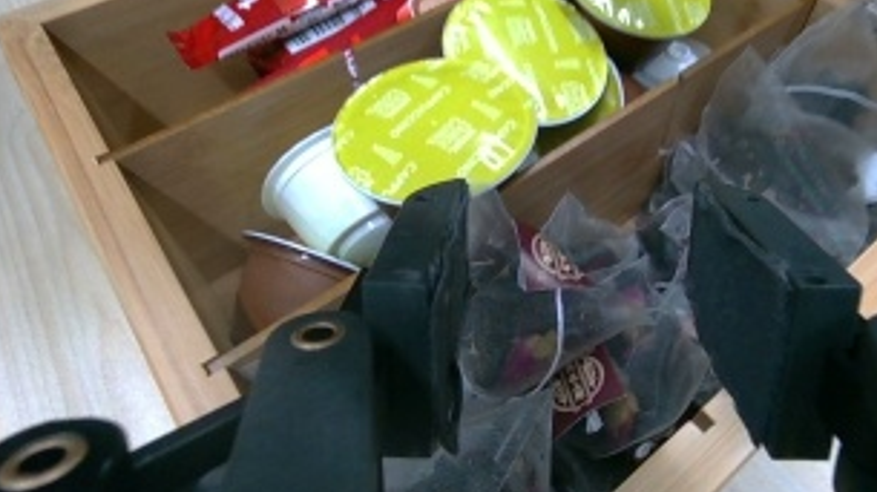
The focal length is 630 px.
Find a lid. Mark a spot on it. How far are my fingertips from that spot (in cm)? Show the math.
Where the fingertips would meet: at (574, 223), depth ≈ 11.2 cm
Lid: at (435, 125), depth ≈ 15.9 cm
Forward = object depth - fingertip depth = 15.9 - 11.2 = 4.7 cm
Right of the fingertips ≈ -3.2 cm
Down from the fingertips ≈ -2.2 cm
Total distance = √(forward² + right² + down²) = √(4.7² + (-3.2)² + (-2.2)²) = 6.1 cm
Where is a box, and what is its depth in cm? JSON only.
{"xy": [168, 136], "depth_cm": 16.5}
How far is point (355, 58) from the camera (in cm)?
18.8
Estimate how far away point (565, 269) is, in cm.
14.5
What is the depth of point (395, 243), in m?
0.082
